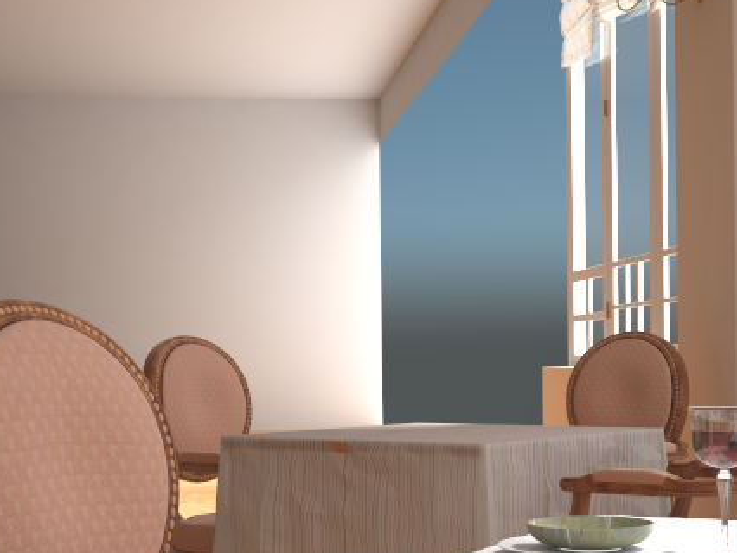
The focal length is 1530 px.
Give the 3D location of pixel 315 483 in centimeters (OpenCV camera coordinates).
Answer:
(-12, 47, 349)

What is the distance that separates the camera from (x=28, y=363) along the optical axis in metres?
1.62

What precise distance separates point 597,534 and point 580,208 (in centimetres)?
692

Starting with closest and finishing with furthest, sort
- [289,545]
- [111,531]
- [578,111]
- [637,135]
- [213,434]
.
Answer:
[111,531]
[289,545]
[213,434]
[637,135]
[578,111]

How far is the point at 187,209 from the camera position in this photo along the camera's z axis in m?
18.5

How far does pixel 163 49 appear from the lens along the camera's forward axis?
15.7m

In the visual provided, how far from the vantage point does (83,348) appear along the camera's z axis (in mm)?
1718

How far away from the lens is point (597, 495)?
353cm

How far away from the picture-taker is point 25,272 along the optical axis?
18211mm

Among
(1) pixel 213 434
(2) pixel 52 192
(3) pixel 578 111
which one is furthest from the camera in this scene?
(2) pixel 52 192

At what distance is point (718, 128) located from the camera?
4.40 m

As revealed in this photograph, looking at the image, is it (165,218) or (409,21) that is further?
(165,218)

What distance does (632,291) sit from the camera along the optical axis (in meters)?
7.17

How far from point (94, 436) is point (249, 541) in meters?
1.98

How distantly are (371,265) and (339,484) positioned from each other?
1521 centimetres

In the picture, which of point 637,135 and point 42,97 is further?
point 42,97

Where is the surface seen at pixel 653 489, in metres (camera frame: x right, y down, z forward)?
(0.58, 0.44, 3.10)

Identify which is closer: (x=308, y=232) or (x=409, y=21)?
(x=409, y=21)

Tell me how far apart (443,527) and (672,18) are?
387cm

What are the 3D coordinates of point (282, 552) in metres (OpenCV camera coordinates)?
(-0.20, 0.64, 3.53)

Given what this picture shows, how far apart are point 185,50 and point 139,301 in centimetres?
375

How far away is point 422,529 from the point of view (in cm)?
329

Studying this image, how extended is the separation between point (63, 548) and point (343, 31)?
13.6 meters
